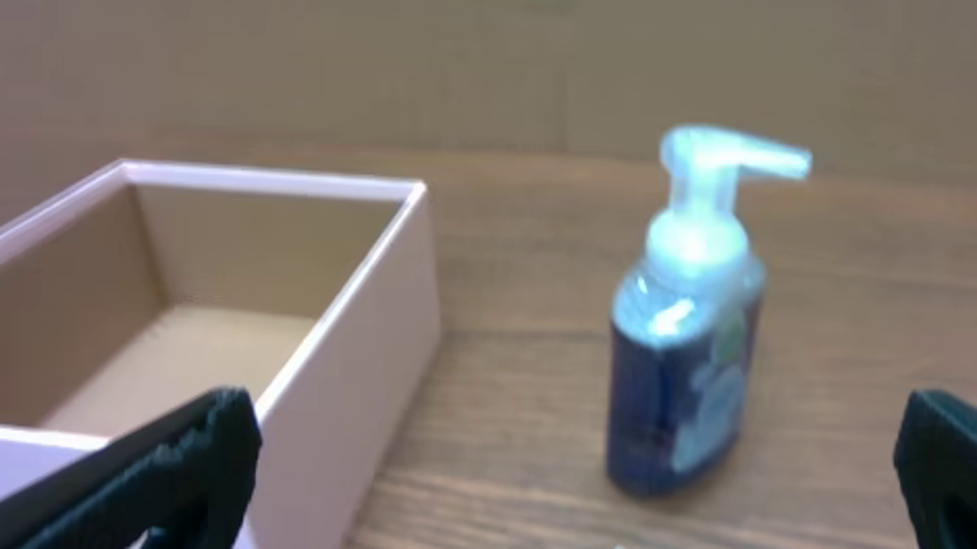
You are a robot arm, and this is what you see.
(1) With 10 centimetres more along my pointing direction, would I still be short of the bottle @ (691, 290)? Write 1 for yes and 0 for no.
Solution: 1
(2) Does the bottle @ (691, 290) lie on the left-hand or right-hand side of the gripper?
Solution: right
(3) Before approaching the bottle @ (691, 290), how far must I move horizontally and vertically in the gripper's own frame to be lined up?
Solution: 4.8 centimetres right and 7.9 centimetres down
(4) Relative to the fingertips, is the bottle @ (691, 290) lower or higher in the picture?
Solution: higher
